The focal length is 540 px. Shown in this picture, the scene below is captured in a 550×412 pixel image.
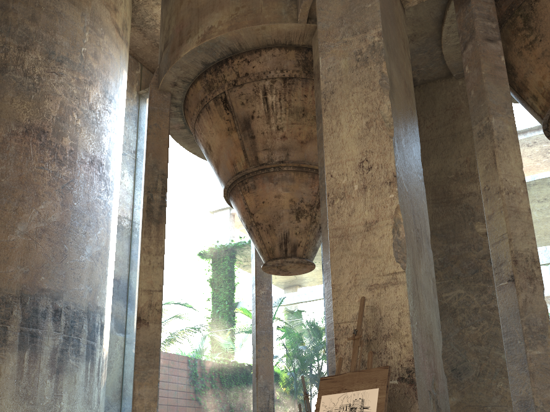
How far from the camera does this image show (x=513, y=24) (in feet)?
22.7

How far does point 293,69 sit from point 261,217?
6.92ft

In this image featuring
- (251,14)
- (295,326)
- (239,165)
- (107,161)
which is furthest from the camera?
(295,326)

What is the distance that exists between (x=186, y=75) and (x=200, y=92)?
0.31 meters

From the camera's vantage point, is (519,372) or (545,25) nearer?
(519,372)

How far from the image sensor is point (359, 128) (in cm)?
486

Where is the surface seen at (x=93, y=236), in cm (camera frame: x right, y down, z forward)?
(-342, 57, 1029)

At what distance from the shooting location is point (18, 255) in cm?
884

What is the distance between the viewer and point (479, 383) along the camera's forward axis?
7068mm

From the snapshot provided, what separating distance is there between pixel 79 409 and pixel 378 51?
24.7 feet

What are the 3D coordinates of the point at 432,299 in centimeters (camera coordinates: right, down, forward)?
(142, 84, 483)

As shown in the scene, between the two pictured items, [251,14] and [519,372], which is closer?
[519,372]

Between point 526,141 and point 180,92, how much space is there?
123 ft

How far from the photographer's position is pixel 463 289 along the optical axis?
24.1 ft

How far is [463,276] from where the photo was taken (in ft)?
24.3

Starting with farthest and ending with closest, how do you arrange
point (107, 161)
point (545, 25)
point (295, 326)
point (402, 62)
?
point (295, 326) → point (107, 161) → point (545, 25) → point (402, 62)

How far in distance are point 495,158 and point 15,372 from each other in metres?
7.38

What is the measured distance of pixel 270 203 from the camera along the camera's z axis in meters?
7.97

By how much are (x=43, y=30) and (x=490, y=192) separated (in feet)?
28.8

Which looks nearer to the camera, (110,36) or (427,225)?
(427,225)

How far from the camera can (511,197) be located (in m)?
5.46

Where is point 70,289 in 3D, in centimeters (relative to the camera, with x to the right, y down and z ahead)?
(-356, 146, 940)

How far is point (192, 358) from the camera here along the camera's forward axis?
35716 millimetres
